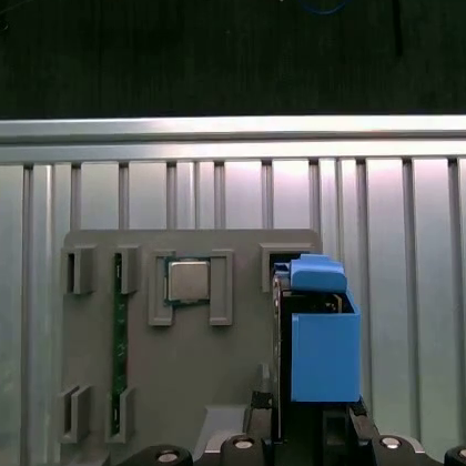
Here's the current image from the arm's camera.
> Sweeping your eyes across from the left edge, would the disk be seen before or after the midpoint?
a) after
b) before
a
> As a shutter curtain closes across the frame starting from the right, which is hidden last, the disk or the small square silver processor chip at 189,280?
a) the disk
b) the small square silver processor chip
b
